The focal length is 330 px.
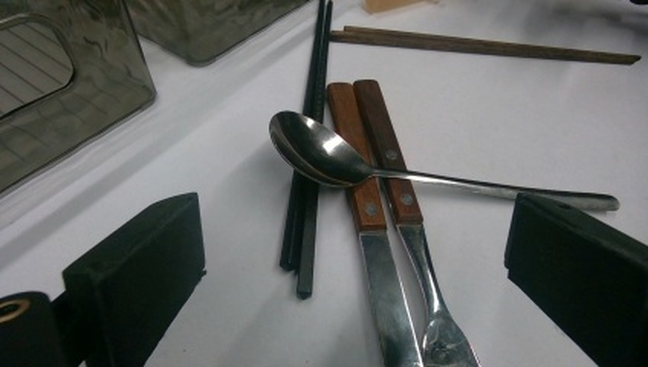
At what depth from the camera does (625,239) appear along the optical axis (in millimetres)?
65

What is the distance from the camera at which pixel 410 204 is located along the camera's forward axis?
153mm

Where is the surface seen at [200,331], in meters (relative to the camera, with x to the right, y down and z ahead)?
(-0.046, 0.055, 0.123)

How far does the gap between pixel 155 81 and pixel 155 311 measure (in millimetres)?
169

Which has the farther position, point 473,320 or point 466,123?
point 466,123

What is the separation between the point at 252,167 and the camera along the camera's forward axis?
0.169 metres

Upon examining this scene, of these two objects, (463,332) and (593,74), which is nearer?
(463,332)

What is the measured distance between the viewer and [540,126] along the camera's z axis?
0.213 m

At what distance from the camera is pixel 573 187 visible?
0.185 meters

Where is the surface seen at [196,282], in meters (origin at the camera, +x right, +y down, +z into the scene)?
(-0.033, 0.026, 0.086)

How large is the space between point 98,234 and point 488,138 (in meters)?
0.211

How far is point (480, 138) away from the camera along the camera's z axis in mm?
200

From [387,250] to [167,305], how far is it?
0.304ft

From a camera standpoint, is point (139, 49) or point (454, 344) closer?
point (454, 344)

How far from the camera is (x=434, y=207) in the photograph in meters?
0.166

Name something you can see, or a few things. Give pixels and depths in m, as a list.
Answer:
- wooden-handled fork (428,305): 0.134 m

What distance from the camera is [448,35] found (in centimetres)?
26.6

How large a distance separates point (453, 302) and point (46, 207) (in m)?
0.180
